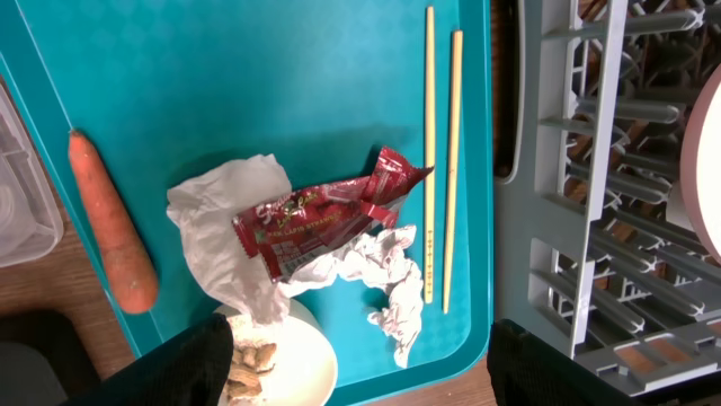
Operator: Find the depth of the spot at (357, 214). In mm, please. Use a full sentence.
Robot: Looking through the camera, the spot at (357, 214) is about 252 mm away.
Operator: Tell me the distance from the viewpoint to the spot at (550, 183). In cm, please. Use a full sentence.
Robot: Relative to the camera, the spot at (550, 183) sits at a depth of 25.1 cm.
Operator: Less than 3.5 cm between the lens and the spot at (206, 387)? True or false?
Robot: False.
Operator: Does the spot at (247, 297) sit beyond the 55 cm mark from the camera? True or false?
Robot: False.
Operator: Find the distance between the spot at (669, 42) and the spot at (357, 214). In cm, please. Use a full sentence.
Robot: The spot at (669, 42) and the spot at (357, 214) are 27.3 cm apart.
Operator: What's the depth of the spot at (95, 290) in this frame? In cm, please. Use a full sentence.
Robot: The distance from the camera to the spot at (95, 290) is 27.6 cm.
